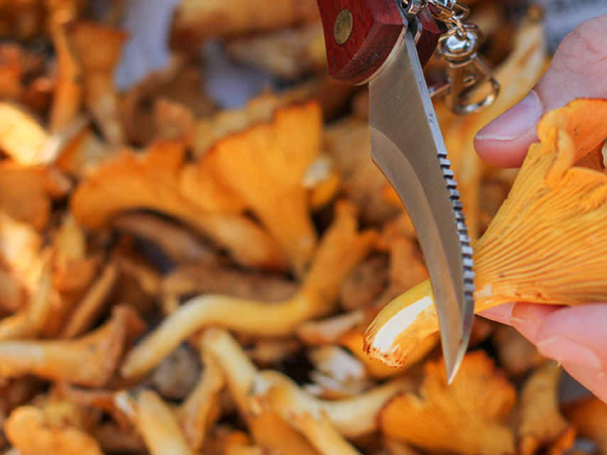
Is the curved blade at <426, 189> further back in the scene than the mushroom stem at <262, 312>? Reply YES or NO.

NO

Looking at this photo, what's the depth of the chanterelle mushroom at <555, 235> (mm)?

I'd say 195 millimetres.

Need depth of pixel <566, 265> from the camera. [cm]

Looks like 19.7 centimetres.

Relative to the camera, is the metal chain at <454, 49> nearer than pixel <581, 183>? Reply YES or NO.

NO

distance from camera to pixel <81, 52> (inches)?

Somewhere near 13.0 inches.

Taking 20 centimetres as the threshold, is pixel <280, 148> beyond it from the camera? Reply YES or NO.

YES

